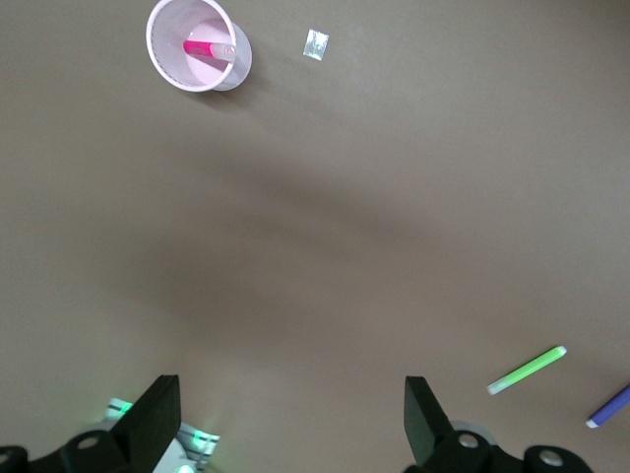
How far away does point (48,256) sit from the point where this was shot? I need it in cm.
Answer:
56.4
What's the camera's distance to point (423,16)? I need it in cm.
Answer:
44.5
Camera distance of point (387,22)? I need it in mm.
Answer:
448
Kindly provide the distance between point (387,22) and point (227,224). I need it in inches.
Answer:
12.9
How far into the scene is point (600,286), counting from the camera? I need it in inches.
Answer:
21.9
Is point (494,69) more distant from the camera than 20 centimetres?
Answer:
Yep.
